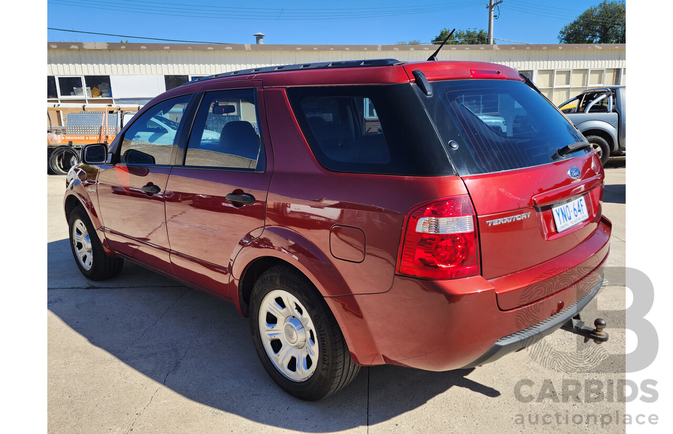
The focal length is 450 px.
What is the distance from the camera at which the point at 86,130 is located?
43.8 feet

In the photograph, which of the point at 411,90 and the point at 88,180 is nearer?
the point at 411,90

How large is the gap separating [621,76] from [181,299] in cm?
2543

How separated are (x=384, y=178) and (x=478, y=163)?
1.38 feet

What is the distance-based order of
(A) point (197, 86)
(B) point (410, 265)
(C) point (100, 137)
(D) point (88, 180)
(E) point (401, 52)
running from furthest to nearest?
(E) point (401, 52), (C) point (100, 137), (D) point (88, 180), (A) point (197, 86), (B) point (410, 265)

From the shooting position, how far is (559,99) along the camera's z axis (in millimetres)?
21969

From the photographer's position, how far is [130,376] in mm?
2932

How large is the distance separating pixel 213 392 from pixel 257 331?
45 centimetres

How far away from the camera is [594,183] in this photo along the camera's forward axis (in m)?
2.50

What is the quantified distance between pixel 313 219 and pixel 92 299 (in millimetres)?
2992

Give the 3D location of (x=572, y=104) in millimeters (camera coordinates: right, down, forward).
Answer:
(7098, -3371, 13508)

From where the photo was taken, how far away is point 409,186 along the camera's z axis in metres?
1.93

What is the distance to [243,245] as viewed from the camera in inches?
104

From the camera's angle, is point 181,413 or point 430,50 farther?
point 430,50

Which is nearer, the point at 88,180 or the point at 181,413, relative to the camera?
the point at 181,413

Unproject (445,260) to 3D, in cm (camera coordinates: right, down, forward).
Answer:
(46, 18, 189)

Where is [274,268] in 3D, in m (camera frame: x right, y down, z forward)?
(-0.35, 0.29, 2.51)

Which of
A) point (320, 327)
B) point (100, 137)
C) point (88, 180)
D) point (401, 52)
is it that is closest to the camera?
point (320, 327)

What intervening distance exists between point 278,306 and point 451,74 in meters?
1.55

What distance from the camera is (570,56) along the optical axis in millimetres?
21641

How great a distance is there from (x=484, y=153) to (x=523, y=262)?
1.74 ft

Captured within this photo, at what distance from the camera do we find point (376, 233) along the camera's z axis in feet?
6.54

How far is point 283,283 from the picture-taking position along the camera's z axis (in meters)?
2.43
